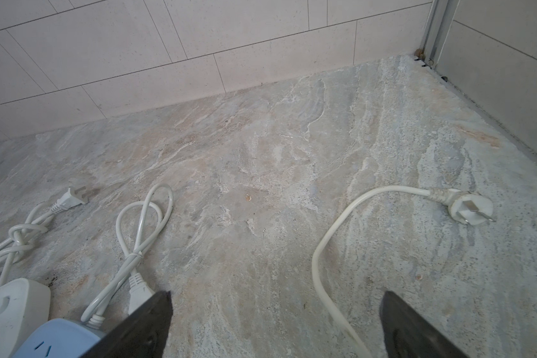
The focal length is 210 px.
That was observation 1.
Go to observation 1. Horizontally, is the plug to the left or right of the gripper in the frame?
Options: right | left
right
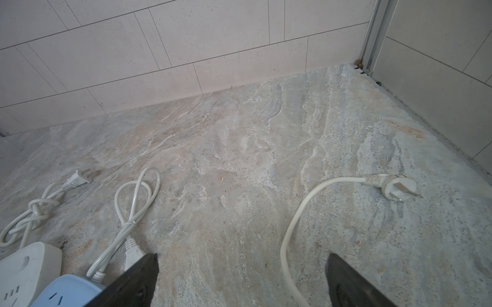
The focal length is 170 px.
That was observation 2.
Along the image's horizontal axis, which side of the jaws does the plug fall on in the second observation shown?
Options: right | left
right
